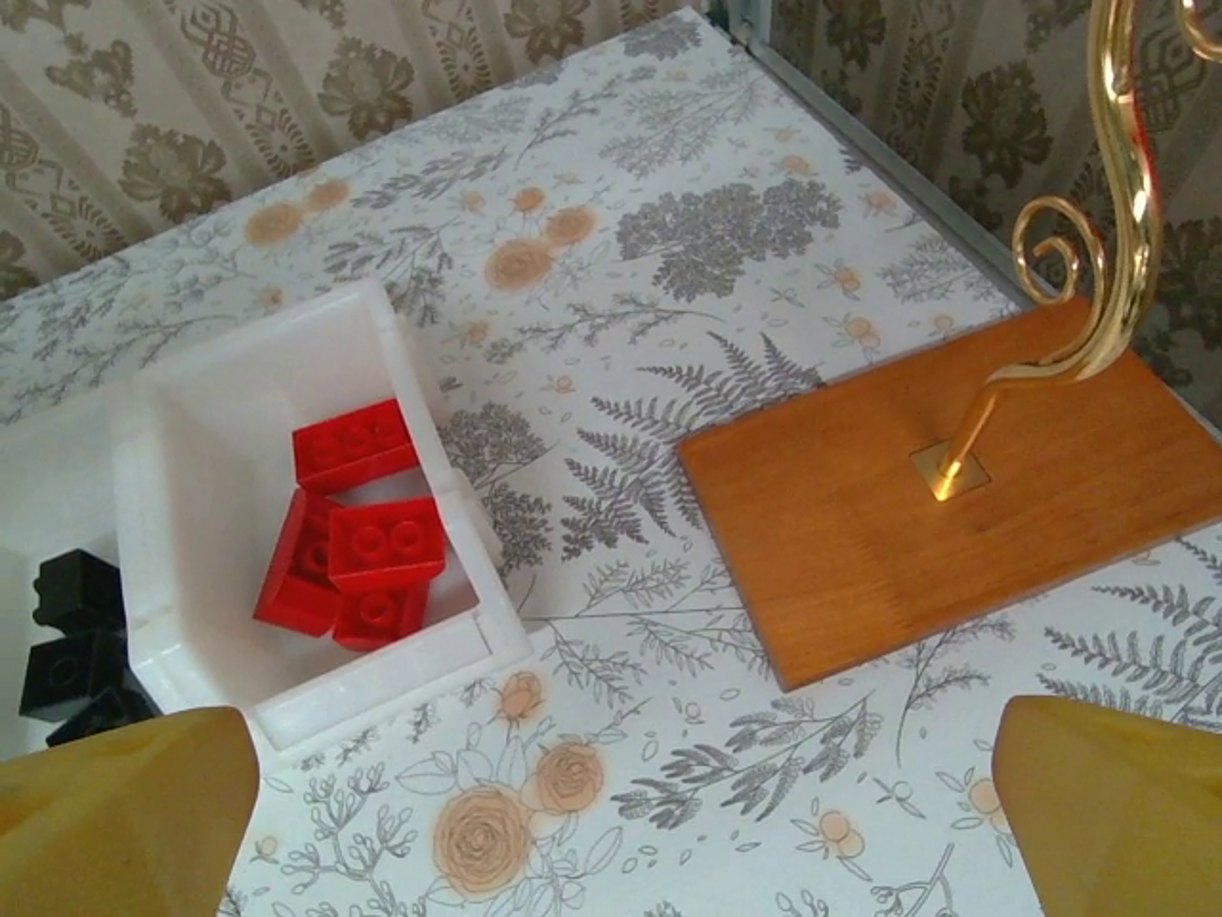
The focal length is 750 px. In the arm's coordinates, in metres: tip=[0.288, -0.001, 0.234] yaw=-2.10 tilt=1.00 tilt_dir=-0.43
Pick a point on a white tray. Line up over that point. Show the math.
White tray: pixel (159, 472)
Going straight down, the gripper lands at: (714, 856)
Gap right in the picture ≈ -0.210 m
Gap up in the picture ≈ 0.140 m
Picture right, in the arm's axes = (cos(yaw), sin(yaw)) = (cos(-2.10), sin(-2.10)) = (-0.505, -0.863)
Picture up, in the arm's axes = (-sin(yaw), cos(yaw)) = (0.863, -0.505)
Move = gap right * picture right + gap up * picture up = -0.210 * (-0.505, -0.863) + 0.140 * (0.863, -0.505) = (0.227, 0.111) m
Target = tip + move = (0.288, -0.001) + (0.227, 0.111) = (0.515, 0.110) m
Length of the move = sqrt(0.227^2 + 0.111^2) = 0.253 m
Lined up to begin with (within 0.02 m)? 0.253 >= 0.02, so no
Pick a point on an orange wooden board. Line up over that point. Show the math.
Orange wooden board: pixel (850, 564)
Going straight down, the gripper lands at: (714, 856)
Gap right in the picture ≈ 0.067 m
Gap up in the picture ≈ 0.105 m
Picture right, in the arm's axes = (cos(yaw), sin(yaw)) = (cos(-2.10), sin(-2.10)) = (-0.505, -0.863)
Picture up, in the arm's axes = (-sin(yaw), cos(yaw)) = (0.863, -0.505)
Move = gap right * picture right + gap up * picture up = 0.067 * (-0.505, -0.863) + 0.105 * (0.863, -0.505) = (0.057, -0.111) m
Target = tip + move = (0.288, -0.001) + (0.057, -0.111) = (0.345, -0.112) m
Length of the move = sqrt(0.057^2 + (-0.111)^2) = 0.125 m
Lined up to begin with (within 0.02 m)? 0.125 >= 0.02, so no
